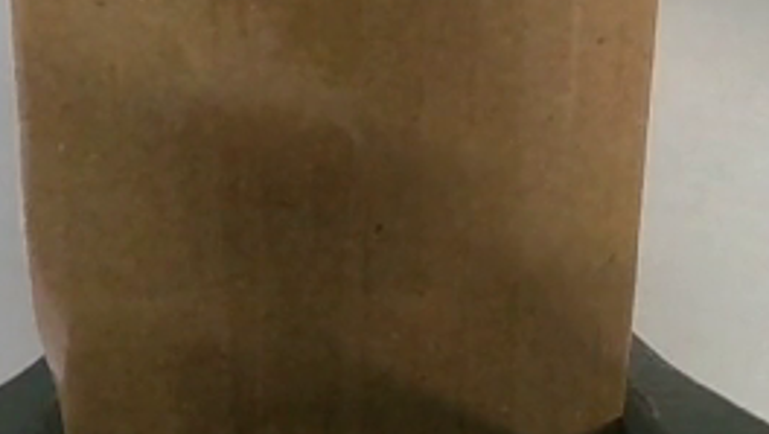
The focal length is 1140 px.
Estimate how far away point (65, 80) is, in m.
0.094
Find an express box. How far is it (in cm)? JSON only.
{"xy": [345, 85], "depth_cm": 9.4}
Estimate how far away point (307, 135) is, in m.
0.095
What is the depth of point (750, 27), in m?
0.170
